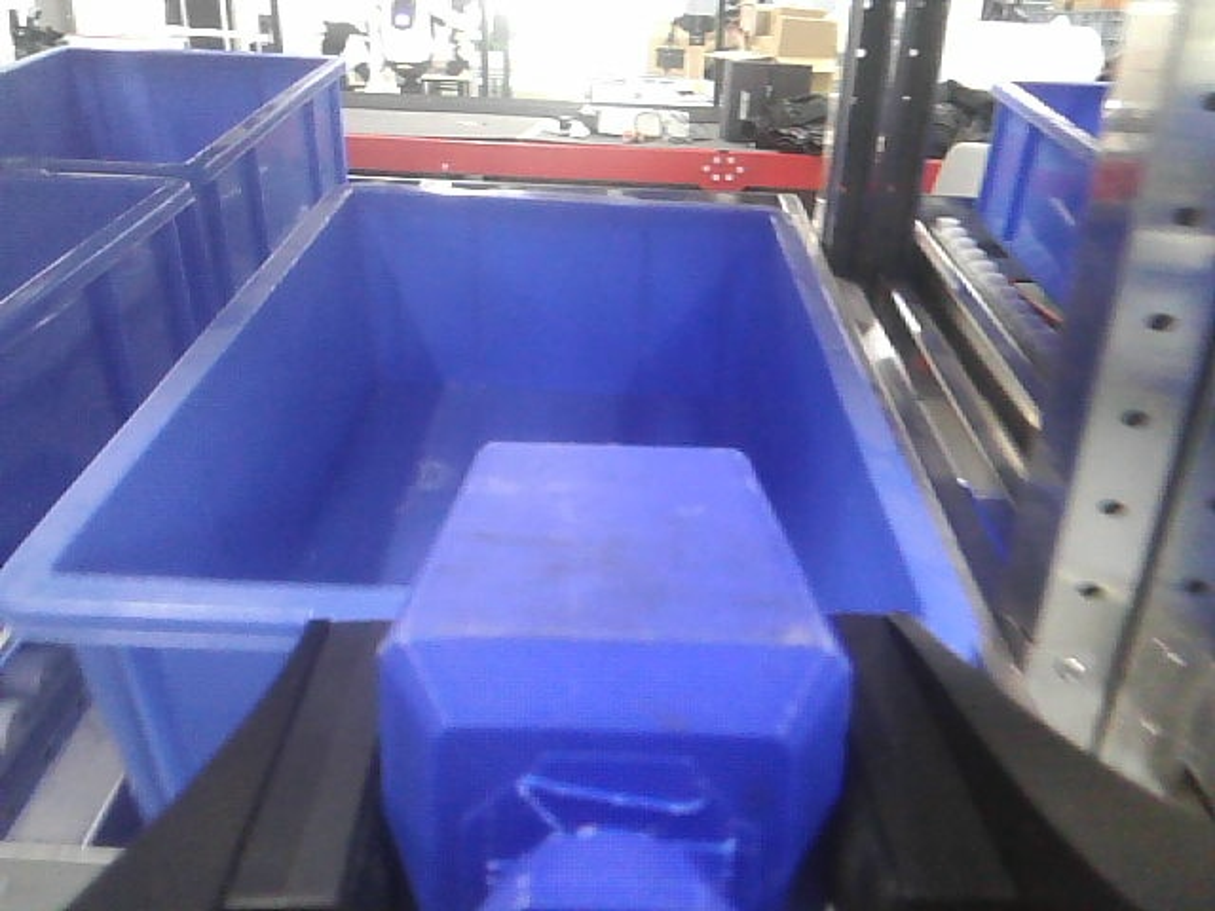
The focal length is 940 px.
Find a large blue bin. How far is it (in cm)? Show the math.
Location: (614, 665)
Opposite edges: (380, 677), (849, 677)
Span in the image = 849 - 380 = 469 px
True span ~ 3.8 cm
Depth = focal length * true span / span in the image = 940 * 3.8 / 469 = 7.6 cm
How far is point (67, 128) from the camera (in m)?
1.083
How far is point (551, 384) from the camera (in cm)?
79.2
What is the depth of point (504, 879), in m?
0.075
